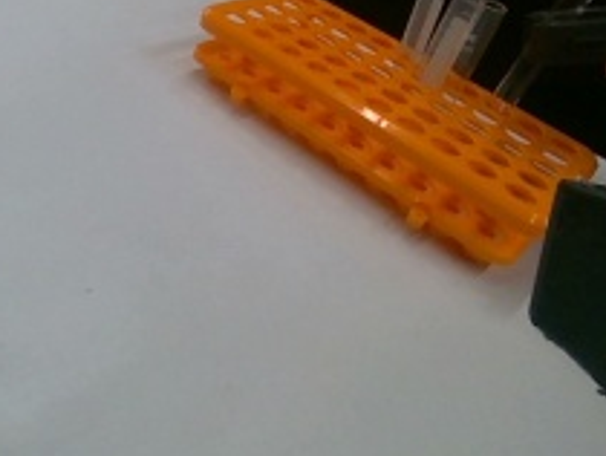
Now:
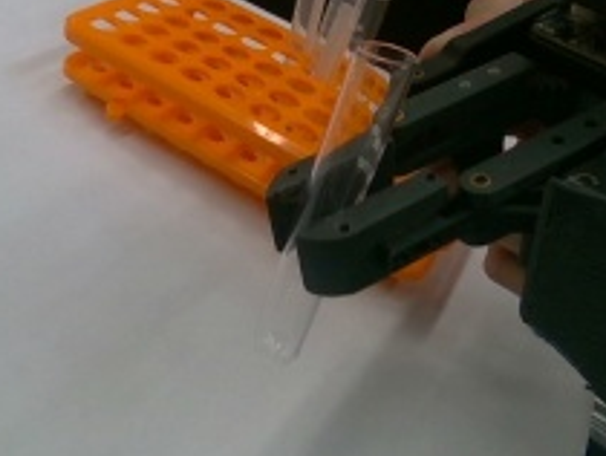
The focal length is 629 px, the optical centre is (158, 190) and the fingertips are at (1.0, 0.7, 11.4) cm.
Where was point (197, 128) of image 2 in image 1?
[312, 115]
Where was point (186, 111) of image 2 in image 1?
[305, 98]
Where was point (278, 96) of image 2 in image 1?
[389, 94]
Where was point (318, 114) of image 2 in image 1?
[425, 112]
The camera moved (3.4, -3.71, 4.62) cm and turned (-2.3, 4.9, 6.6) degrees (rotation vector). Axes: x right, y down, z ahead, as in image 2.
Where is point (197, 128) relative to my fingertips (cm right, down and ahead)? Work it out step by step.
Match in image 1: (312, 115)
Lens distortion: small
With the camera's turn undone = (312, 115) rotated by (2.3, -4.9, -6.6) degrees = (246, 77)
Shift in y = 77 - 128 = -51 px
Pixels from centre = 77 - 190 = -113 px
Depth = (focal length * move down - pixels from centre * move ahead) / shift = (629 * (-3.71) - (-113) * 4.62) / (-51) = (-2333.59 - (-522.06)) / (-51) = -1811.53 / (-51) = 35.5 cm
Right of the camera = (x - centre x) * depth / focal length = (197 - 158) * 35.5 / 629 = 2.2 cm
Down from the camera = (y - centre y) * depth / focal length = (128 - 190) * 35.5 / 629 = -3.5 cm
Offset = (right, down, depth) - fingertips = (2.2, -3.5, 35.5) - (1.0, 0.7, 11.4) = (1.2, -4.2, 24.1) cm
Between the fingers? no
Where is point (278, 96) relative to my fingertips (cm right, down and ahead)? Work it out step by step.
Match in image 1: (389, 94)
Lens distortion: small
With the camera's turn undone = (389, 94) rotated by (2.3, -4.9, -6.6) degrees = (318, 48)
Shift in y = 48 - 96 = -48 px
Pixels from centre = 48 - 190 = -142 px
Depth = (focal length * move down - pixels from centre * move ahead) / shift = (629 * (-3.71) - (-142) * 4.62) / (-48) = (-2333.59 - (-656.04)) / (-48) = -1677.55 / (-48) = 34.9 cm
Right of the camera = (x - centre x) * depth / focal length = (278 - 158) * 34.9 / 629 = 6.7 cm
Down from the camera = (y - centre y) * depth / focal length = (96 - 190) * 34.9 / 629 = -5.2 cm
Offset = (right, down, depth) - fingertips = (6.7, -5.2, 34.9) - (1.0, 0.7, 11.4) = (5.7, -5.9, 23.5) cm
Between the fingers? no
